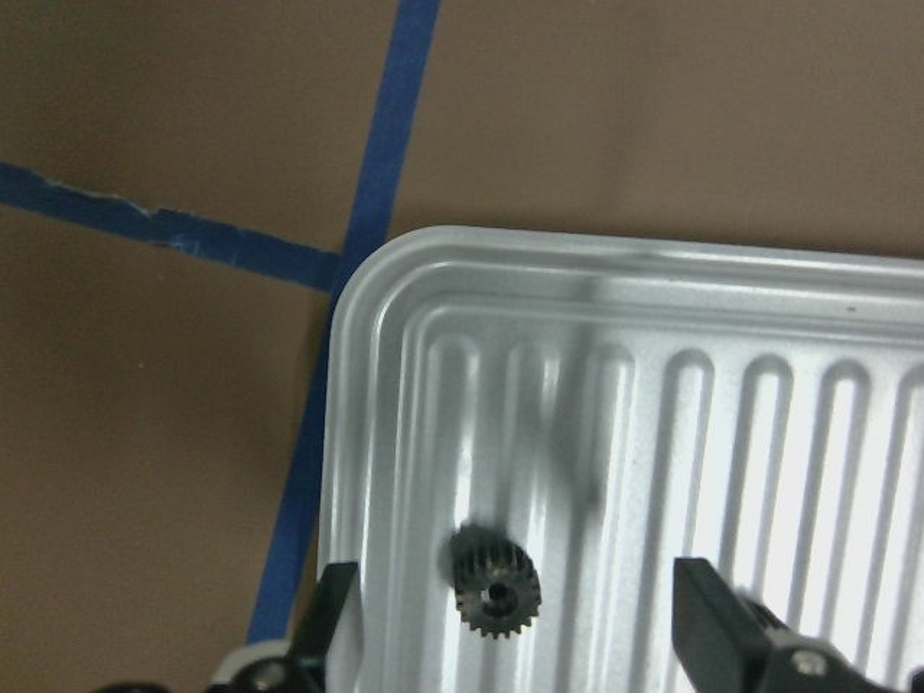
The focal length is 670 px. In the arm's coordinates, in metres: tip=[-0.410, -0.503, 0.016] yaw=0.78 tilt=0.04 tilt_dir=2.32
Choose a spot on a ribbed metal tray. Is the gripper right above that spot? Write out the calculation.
Ribbed metal tray: at (627, 403)
Going straight down, the gripper lands at: (514, 583)
Offset right in the image ~ 0.030 m
Offset up in the image ~ 0.043 m
Image right, in the arm's axes = (cos(yaw), sin(yaw)) = (cos(0.78), sin(0.78)) = (0.711, 0.703)
Image up, in the arm's axes = (-sin(yaw), cos(yaw)) = (-0.703, 0.711)
Move = offset right * image right + offset up * image up = 0.030 * (0.711, 0.703) + 0.043 * (-0.703, 0.711) = (-0.009, 0.052) m
Goal = tip + move = (-0.410, -0.503) + (-0.009, 0.052) = (-0.419, -0.451) m
Length of the move = sqrt((-0.009)**2 + 0.052**2) = 0.053 m
Lined up (within 0.02 m)? 0.053 >= 0.02, so no
